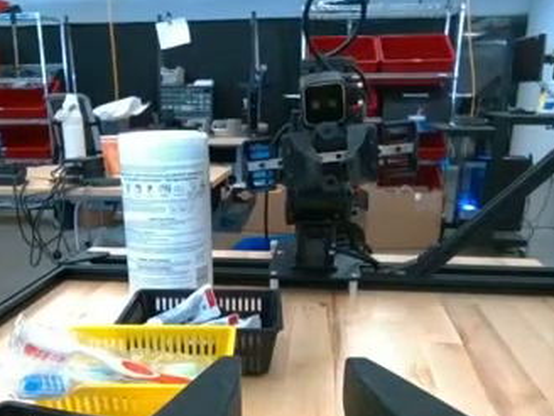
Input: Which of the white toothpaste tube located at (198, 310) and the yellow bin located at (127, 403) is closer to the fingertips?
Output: The yellow bin
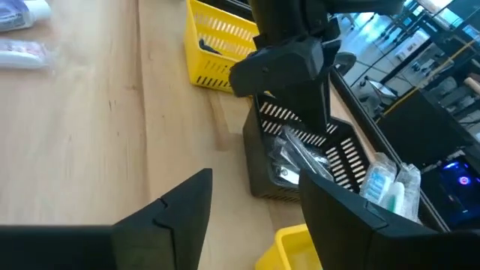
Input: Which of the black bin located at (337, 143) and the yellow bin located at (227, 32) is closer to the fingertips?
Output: The black bin
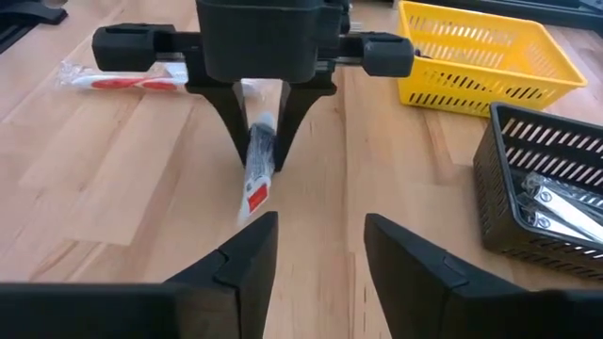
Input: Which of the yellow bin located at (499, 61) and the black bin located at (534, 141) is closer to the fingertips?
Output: The black bin
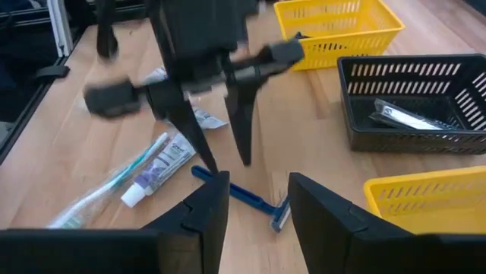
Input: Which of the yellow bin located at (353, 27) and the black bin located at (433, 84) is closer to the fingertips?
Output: The black bin
